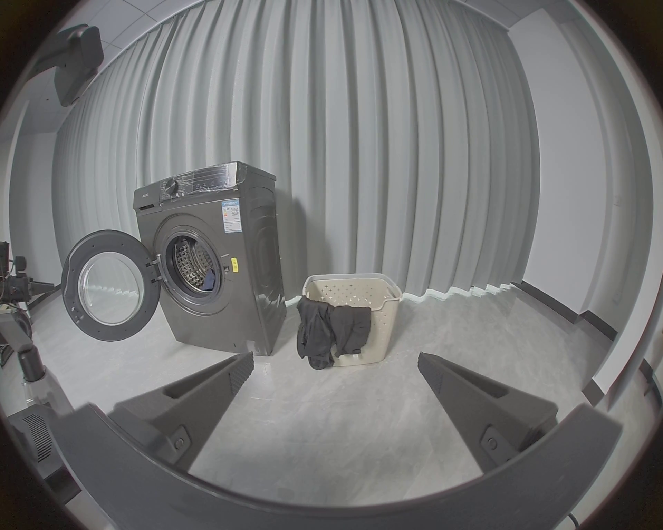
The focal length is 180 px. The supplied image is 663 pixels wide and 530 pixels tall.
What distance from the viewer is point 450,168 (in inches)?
39.50

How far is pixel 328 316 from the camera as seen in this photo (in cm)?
61.2

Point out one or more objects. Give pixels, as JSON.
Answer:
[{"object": "dark baseboard", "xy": [553, 301]}, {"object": "plain white wall", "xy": [573, 172]}]

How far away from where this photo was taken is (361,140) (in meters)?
0.965

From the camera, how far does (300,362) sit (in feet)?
2.531

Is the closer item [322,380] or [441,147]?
[322,380]

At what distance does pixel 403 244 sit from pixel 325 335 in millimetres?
841

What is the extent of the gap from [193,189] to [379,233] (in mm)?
1017

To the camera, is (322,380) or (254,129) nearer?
(322,380)

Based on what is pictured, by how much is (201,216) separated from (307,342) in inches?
23.79

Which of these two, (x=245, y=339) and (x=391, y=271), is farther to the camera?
(x=391, y=271)

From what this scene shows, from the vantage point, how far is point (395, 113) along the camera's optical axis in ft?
2.900

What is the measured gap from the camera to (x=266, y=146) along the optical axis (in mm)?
933

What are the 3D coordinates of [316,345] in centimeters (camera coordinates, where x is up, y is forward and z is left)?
(-28.9, 60.4, 5.3)

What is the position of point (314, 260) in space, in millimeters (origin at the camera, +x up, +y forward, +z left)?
(26, 1179, 116)

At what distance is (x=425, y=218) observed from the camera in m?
1.116

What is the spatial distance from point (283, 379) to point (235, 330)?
0.306 meters

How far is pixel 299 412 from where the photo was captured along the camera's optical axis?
538 millimetres
